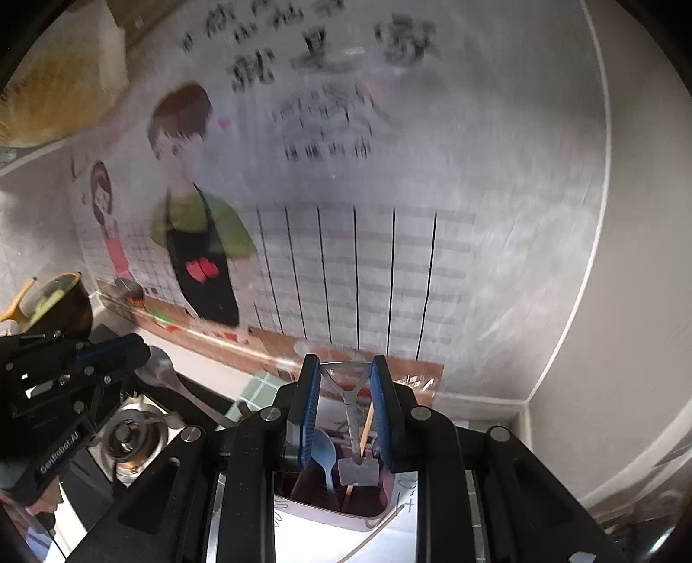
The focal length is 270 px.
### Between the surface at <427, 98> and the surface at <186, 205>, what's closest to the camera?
The surface at <427, 98> is nearer the lens.

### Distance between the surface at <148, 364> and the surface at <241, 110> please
My estimate is 0.274 metres.

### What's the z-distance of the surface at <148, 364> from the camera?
About 0.139 metres.

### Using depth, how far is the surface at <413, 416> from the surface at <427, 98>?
Somewhere around 0.240 metres.

